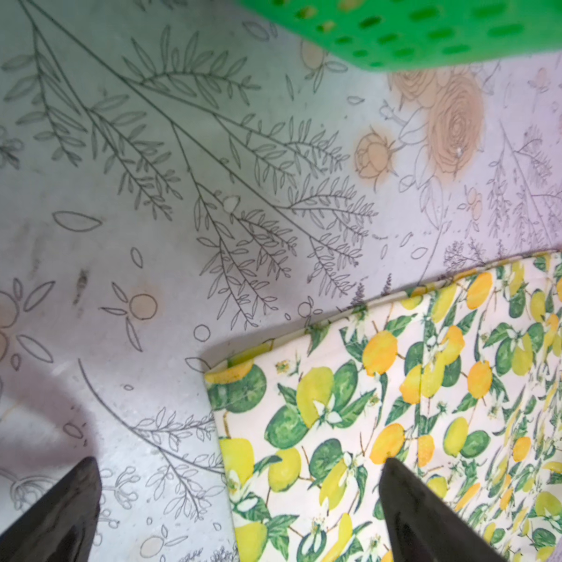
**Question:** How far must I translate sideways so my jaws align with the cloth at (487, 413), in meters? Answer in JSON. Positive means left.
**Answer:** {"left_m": -0.181}

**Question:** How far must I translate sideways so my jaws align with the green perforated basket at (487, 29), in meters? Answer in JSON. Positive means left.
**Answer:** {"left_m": -0.052}

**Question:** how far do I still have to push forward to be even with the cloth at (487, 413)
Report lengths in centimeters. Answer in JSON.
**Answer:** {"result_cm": 10.5}

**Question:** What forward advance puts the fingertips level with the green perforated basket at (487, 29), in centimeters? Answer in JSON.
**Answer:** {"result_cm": 2.0}

